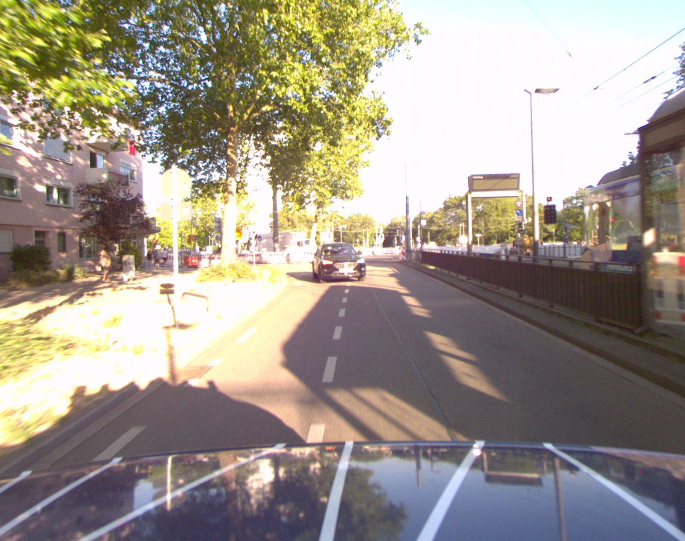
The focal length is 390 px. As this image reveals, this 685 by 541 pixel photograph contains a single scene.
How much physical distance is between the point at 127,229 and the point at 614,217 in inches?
1153

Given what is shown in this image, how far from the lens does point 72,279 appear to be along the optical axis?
1940 cm

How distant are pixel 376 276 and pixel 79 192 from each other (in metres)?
18.3

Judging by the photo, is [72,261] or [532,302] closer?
[532,302]

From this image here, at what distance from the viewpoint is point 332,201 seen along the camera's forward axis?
108 ft

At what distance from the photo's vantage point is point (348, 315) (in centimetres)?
897

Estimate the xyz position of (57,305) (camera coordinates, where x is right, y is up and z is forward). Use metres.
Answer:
(-8.82, -1.04, 12.25)

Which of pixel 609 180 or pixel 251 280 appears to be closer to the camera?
pixel 609 180

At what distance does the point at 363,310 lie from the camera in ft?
31.7

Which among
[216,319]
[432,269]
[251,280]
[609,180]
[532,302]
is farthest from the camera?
[432,269]

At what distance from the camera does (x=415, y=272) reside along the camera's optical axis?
62.6 ft

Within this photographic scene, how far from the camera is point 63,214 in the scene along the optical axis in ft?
78.1

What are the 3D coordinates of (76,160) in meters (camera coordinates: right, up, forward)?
(-17.06, 7.09, 24.81)

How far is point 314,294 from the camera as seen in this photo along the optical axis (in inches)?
515

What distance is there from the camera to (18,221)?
2074 centimetres

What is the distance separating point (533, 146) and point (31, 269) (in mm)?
22626

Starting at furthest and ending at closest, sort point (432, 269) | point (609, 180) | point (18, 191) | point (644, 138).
point (18, 191) > point (432, 269) > point (609, 180) > point (644, 138)

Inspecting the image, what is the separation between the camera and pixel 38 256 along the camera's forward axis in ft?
64.5

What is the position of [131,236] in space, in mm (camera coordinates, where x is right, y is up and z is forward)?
(-16683, 2774, 30815)

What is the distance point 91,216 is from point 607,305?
2641 centimetres

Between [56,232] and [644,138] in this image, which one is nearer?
[644,138]

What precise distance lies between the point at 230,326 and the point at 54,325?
3707 millimetres

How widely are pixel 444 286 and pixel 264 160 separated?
1621 cm
